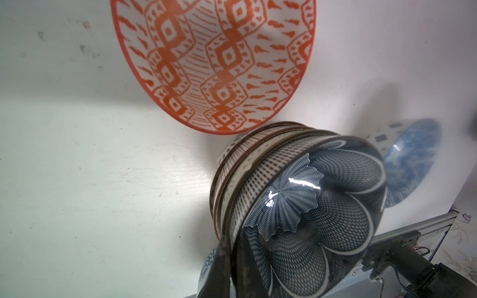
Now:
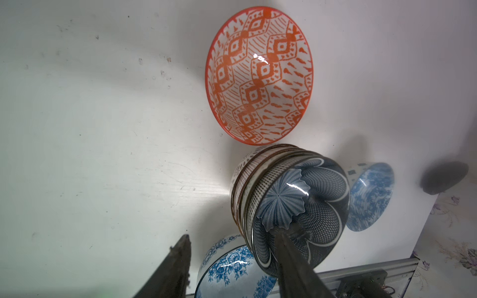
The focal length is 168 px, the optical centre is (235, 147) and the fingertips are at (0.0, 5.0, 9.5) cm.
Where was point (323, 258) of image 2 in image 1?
[347, 271]
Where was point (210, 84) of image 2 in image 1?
[142, 52]
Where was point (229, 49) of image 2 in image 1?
out of view
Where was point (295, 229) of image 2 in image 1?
[305, 233]
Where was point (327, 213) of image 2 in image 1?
[349, 208]
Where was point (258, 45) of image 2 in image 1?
out of view
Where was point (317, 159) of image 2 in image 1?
[334, 142]
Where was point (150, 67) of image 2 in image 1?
[60, 43]
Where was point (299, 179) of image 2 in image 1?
[307, 166]
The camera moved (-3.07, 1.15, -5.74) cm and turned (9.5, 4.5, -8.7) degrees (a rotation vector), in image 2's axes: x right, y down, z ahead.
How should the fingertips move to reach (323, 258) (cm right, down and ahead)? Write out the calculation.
Match in image 1: (347, 271)
Lens distortion: small
With the camera's turn undone = (347, 271) rotated by (-9.5, -4.5, 8.7) degrees = (321, 330)
Parallax in y = 330 − 258 = 72 px
Pixels from centre = 330 − 147 = 183 px
Depth = (focal length × move down − pixels from centre × move ahead) ÷ parallax = (168 × 1.15 − 183 × (-5.74)) ÷ 72 = (193.2 − (-1050.42)) ÷ 72 = 1243.62 ÷ 72 = 17.3 cm
Right of the camera ≈ 9.1 cm
Down from the camera ≈ 10.9 cm
Offset = (right, down, depth) − fingertips = (9.1, 10.9, 17.3) − (0.0, 5.0, 9.5) = (9.1, 5.9, 7.8) cm
Between the fingers? no
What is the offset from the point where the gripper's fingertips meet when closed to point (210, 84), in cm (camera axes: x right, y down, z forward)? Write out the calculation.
Match in image 1: (142, 52)
Lens distortion: small
With the camera's turn undone = (142, 52) rotated by (-9.5, -4.5, 8.7) degrees = (146, 70)
Parallax in x = 146 − 210 = -64 px
Pixels from centre = 146 − 235 = -89 px
Depth = (focal length × move right − pixels from centre × move ahead) ÷ parallax = (168 × (-3.07) − (-89) × (-5.74)) ÷ (-64) = (-515.76 − 510.86) ÷ (-64) = -1026.62 ÷ (-64) = 16.0 cm
Right of the camera ≈ -2.4 cm
Down from the camera ≈ -5.7 cm
Offset = (right, down, depth) − fingertips = (-2.4, -5.7, 16.0) − (0.0, 5.0, 9.5) = (-2.4, -10.7, 6.5) cm
Between the fingers? no
